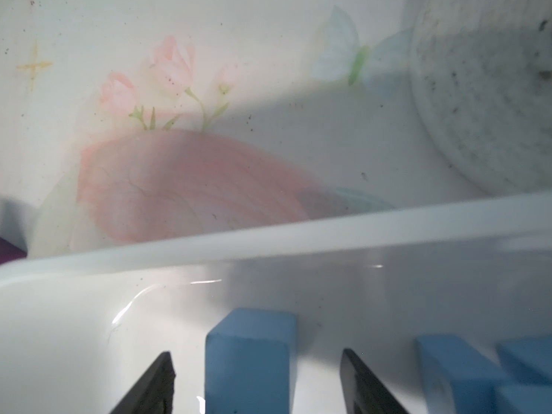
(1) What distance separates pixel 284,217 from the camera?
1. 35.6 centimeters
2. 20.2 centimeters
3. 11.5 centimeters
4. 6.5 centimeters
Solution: 3
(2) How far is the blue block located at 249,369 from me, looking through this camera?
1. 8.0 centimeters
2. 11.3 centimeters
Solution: 1
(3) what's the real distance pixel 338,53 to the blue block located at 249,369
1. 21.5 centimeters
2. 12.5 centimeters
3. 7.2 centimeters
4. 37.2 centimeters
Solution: 2
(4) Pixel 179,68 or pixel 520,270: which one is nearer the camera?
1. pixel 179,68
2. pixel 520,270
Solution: 2
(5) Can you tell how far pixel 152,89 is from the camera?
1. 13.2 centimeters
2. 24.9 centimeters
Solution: 1
